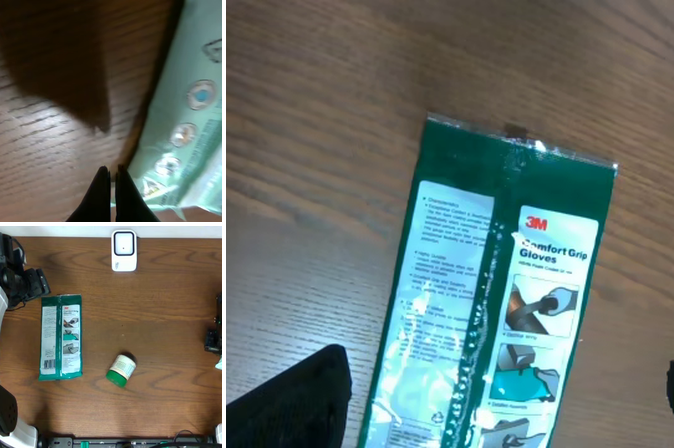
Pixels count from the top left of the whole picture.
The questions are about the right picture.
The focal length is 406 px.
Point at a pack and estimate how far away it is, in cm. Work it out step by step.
Pixel: (495, 249)
Edges: (394, 280), (582, 320)
Size in the image = √((582 - 394)² + (320 - 280)²) = 192 px
Actual size ≈ 13.5 cm
Distance from the camera = focal length × actual size / size in the image = 406 × 13.5 / 192 = 28.5 cm
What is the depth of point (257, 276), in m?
0.25
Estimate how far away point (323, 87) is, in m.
0.26
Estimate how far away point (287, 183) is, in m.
0.25
